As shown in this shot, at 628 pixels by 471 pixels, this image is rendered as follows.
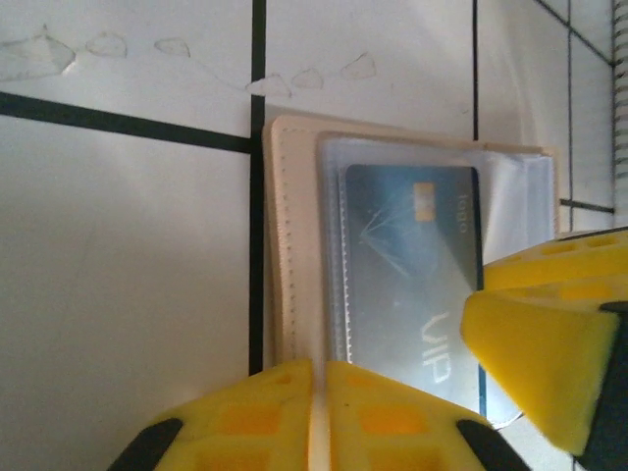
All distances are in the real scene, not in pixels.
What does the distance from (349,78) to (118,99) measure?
0.065 meters

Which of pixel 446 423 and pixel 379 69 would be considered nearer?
pixel 446 423

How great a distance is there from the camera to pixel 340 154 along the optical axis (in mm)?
97

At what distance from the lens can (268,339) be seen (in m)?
0.096

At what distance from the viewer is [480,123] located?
0.516ft

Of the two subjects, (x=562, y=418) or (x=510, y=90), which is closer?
(x=562, y=418)

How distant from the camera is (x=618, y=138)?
0.257 m

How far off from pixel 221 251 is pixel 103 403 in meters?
0.038

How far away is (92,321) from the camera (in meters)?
0.073

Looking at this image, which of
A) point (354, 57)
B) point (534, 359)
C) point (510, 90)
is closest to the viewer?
point (534, 359)

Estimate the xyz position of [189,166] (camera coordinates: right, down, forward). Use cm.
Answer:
(-2.7, -1.6, 8.4)

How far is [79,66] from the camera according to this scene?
0.072m

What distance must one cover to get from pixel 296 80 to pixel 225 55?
0.067ft

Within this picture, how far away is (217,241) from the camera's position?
0.088 metres

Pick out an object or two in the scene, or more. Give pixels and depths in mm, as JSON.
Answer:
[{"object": "blue credit card", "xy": [413, 265], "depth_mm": 109}]

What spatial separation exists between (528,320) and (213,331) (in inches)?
2.85

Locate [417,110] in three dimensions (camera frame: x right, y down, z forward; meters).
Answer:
(0.036, -0.044, 0.132)

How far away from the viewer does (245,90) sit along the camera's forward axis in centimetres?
9.3
